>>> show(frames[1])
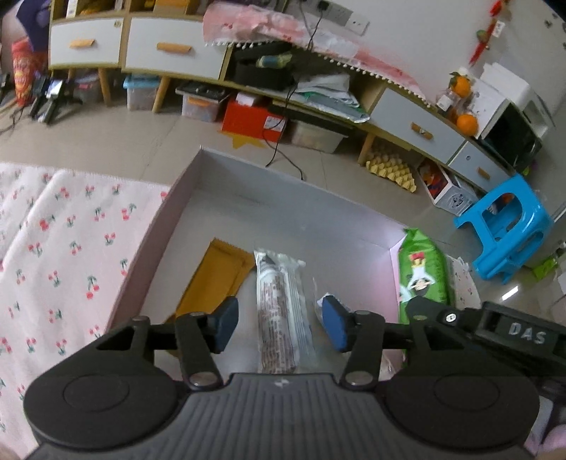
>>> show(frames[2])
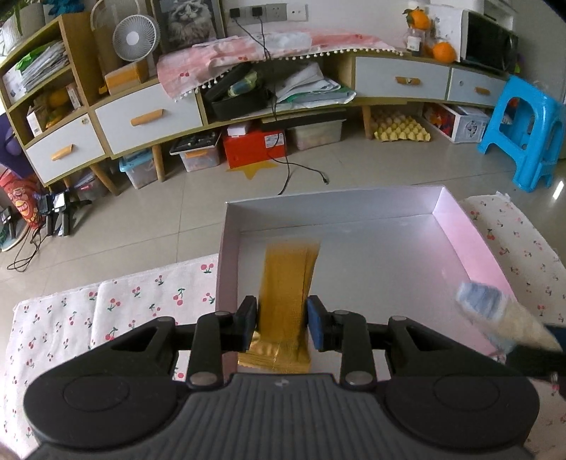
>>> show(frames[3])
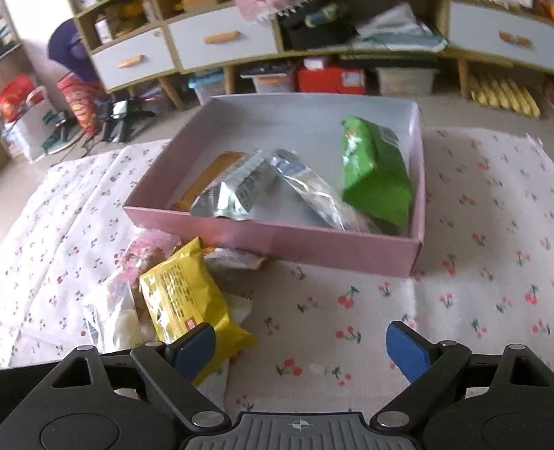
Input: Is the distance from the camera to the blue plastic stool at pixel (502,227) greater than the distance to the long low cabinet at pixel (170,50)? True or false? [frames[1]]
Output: True.
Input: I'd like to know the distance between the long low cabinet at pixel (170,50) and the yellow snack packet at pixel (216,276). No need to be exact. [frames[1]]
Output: 33 in.
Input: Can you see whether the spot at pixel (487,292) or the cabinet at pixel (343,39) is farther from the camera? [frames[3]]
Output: The cabinet at pixel (343,39).
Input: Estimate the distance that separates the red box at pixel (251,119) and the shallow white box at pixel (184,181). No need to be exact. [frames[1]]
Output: 30 in.
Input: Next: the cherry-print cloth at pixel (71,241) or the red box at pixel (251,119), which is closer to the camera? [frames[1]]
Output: The cherry-print cloth.
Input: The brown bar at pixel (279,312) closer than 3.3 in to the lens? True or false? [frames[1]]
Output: False.
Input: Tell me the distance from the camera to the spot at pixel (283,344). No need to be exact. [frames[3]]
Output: 8 in.
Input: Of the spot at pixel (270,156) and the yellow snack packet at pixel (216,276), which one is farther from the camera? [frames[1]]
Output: The spot at pixel (270,156).
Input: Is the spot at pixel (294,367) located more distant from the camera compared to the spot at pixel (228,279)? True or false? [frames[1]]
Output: False.
